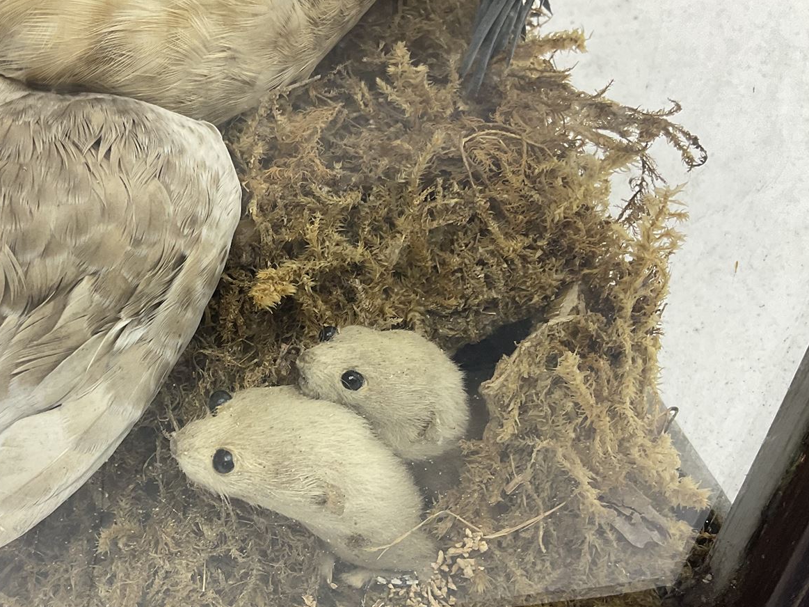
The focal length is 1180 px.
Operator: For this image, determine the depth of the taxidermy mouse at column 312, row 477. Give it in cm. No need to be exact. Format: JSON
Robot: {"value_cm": 33}
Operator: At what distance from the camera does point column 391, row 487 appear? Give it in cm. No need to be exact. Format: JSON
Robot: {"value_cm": 33}
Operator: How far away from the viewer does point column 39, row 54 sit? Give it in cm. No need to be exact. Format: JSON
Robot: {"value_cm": 31}
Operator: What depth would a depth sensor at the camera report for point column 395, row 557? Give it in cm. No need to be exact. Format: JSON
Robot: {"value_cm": 34}
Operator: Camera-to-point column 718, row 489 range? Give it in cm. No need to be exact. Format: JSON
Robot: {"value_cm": 35}
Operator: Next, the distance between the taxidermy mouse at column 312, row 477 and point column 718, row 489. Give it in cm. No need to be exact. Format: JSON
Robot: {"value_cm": 12}
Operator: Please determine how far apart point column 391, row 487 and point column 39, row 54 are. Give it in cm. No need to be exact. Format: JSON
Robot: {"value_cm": 15}
